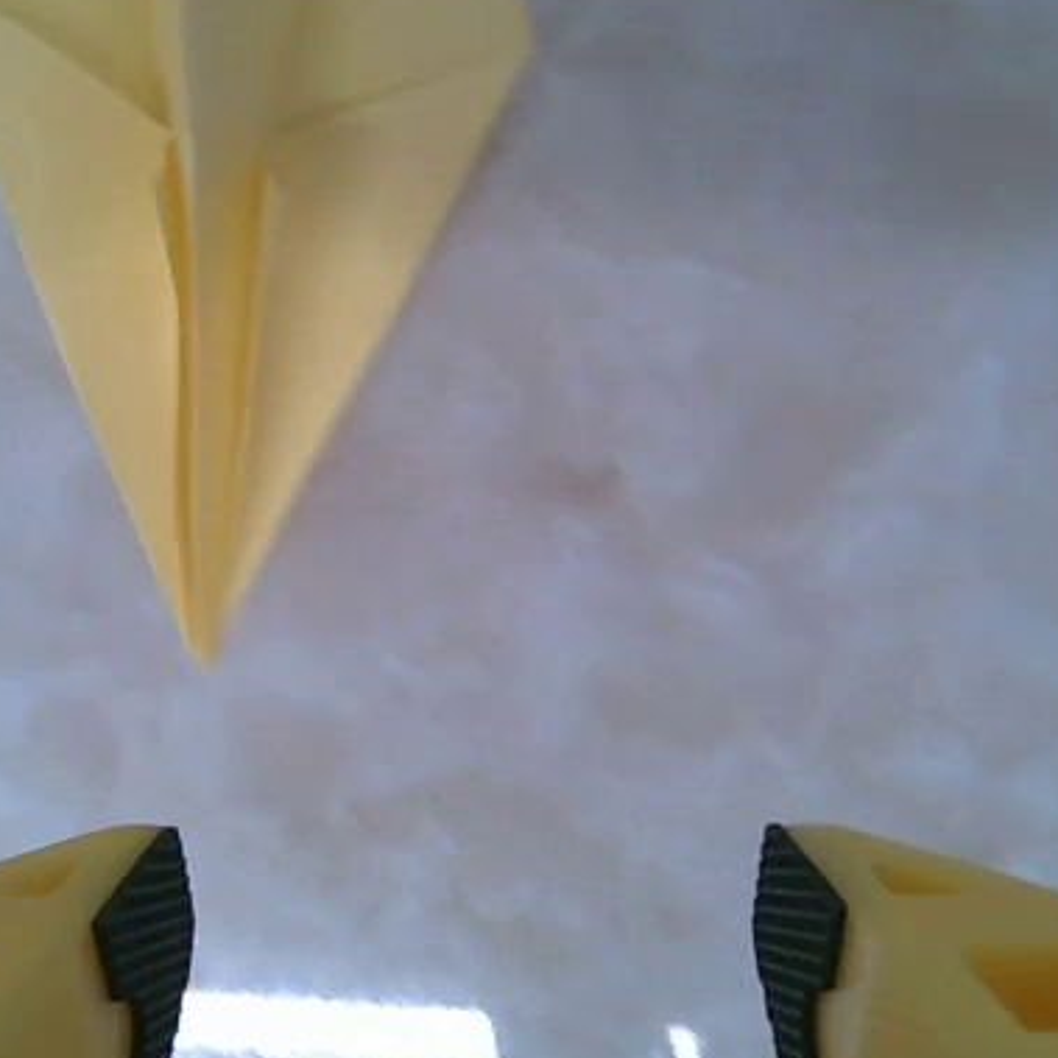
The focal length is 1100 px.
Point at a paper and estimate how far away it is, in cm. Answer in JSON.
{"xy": [224, 4], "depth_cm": 21.4}
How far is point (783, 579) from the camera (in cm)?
23.0
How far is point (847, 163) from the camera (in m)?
0.227
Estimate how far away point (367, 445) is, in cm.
22.2
